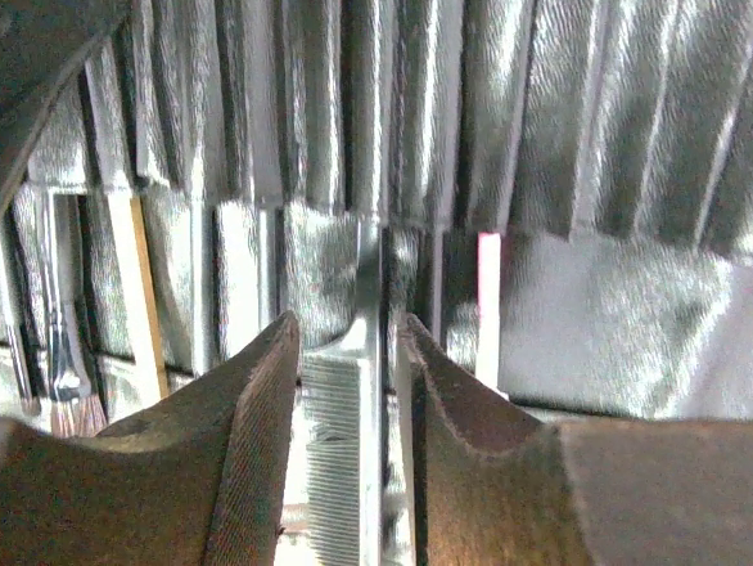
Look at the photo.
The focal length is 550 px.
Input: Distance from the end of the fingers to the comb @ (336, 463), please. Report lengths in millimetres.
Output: ~54 millimetres
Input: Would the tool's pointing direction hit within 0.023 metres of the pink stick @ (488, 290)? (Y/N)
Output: N
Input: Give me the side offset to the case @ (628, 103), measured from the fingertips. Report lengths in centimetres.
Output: 6.1 centimetres right
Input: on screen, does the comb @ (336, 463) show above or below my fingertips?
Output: below
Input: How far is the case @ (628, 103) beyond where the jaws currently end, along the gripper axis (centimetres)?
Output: ~2.0 centimetres
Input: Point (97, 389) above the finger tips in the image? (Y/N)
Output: N
